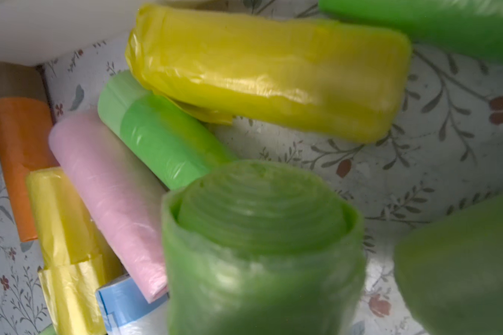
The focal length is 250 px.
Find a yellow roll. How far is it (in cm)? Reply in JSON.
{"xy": [307, 75], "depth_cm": 11.4}
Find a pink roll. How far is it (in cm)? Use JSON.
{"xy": [120, 190], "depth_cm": 16.6}
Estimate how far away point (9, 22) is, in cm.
16.2
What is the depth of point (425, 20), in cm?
10.7
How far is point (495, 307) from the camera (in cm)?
9.2
